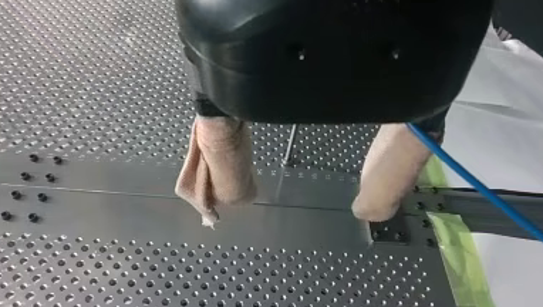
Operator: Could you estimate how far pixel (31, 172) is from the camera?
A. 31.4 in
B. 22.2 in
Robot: B. 22.2 in
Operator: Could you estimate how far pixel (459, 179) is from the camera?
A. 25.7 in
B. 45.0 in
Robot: A. 25.7 in
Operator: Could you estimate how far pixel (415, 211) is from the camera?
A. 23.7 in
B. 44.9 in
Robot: A. 23.7 in
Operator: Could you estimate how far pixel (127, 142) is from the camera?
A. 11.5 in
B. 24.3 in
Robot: B. 24.3 in
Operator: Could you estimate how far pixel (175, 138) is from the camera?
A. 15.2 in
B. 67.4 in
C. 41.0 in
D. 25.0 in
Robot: D. 25.0 in
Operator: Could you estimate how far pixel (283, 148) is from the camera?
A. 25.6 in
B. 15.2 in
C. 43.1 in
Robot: A. 25.6 in
